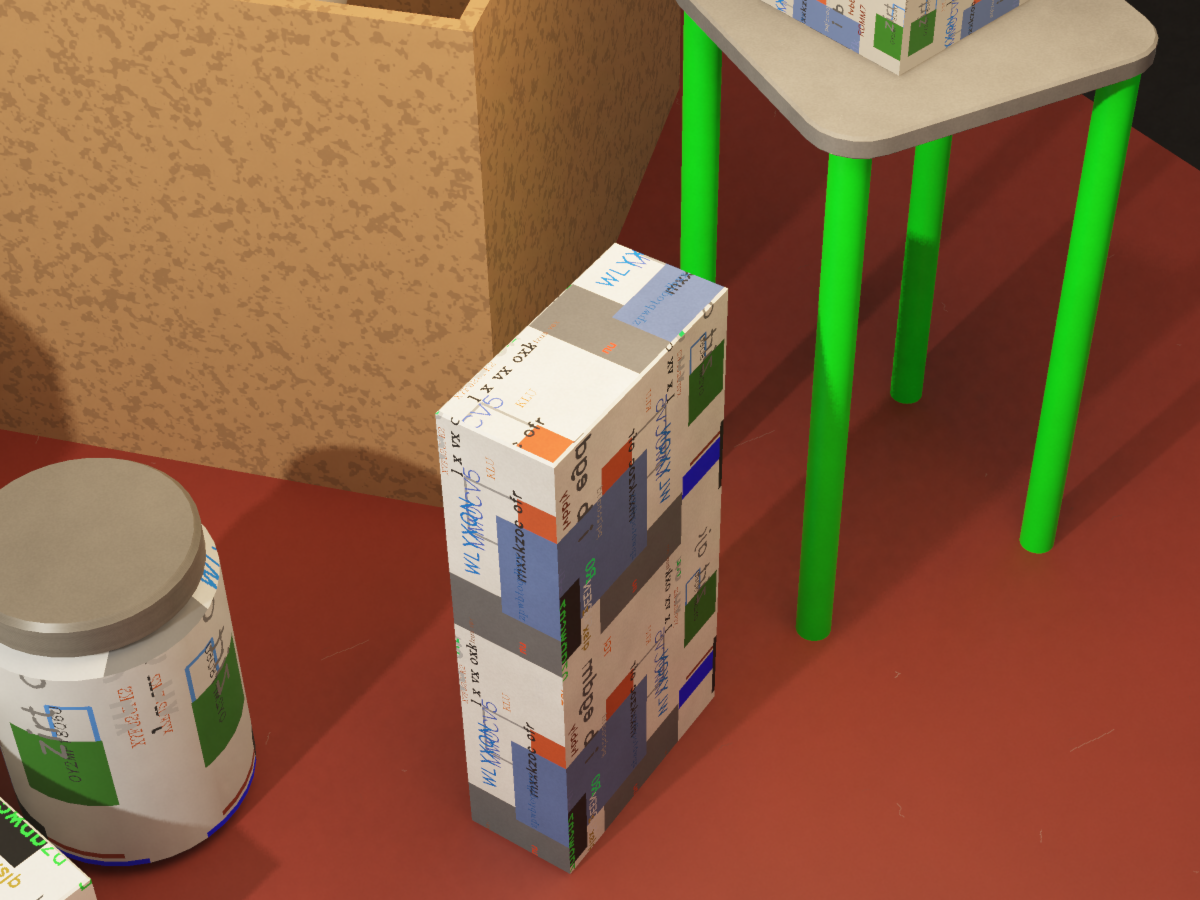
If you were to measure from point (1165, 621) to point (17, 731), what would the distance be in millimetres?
408

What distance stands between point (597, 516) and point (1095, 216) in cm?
20.8

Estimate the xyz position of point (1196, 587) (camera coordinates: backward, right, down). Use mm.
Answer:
(-815, 222, 51)

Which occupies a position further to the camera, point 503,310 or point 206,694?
point 503,310

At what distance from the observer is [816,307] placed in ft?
3.069

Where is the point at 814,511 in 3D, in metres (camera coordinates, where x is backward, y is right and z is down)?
(-0.754, 0.074, 0.021)

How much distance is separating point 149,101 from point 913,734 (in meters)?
0.343

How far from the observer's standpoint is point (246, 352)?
821 mm

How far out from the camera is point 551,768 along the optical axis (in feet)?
2.270

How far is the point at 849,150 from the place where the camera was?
0.644 metres

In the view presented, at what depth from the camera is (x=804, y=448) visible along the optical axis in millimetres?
873

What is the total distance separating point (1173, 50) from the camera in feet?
7.844

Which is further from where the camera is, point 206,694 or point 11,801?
point 11,801

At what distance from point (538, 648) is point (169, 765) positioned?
13.3 cm

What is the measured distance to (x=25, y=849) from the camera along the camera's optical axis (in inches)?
25.52

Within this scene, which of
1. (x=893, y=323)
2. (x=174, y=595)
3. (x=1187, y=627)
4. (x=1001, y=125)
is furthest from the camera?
(x=1001, y=125)

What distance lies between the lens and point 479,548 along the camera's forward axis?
640 millimetres
